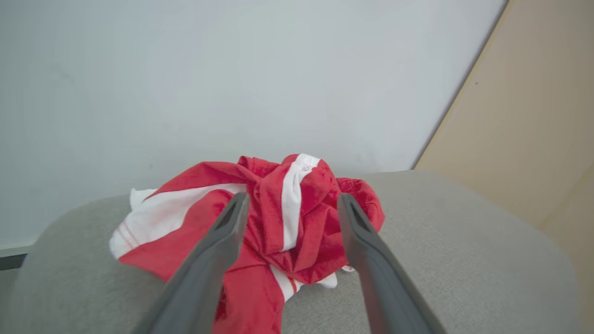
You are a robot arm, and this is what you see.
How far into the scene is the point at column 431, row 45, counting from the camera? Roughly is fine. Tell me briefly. It's about 29in away.
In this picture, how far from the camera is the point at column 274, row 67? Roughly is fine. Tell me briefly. Estimated at 21in.
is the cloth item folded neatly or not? No, it's crumpled in a loose heap.
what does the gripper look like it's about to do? It looks like it's about to pick up the red and white fabric.
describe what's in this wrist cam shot A crumpled red and white piece of fabric lies on a grey surface in front of a pale wall and a tan panel, with two dark gripper fingers in the foreground.
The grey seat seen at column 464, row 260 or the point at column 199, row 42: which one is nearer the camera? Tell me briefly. It's the grey seat seen at column 464, row 260.
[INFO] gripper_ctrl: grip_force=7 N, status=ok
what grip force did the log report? 7 N
